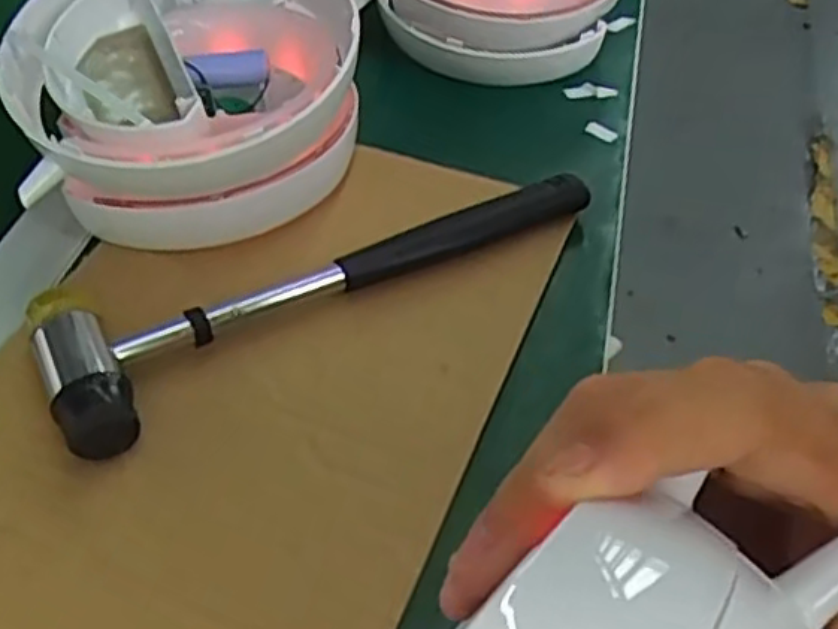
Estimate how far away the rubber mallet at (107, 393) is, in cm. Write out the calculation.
Edge pixels: (35, 355), (590, 202)
Actual size ≈ 25.1 cm
Size in pixels = sqrt((590 - 35)^2 + (355 - 202)^2) = 576 px
Focal length ≈ 910 px
Depth = focal length * actual size / size in pixels = 910 * 25.1 / 576 = 39.7 cm
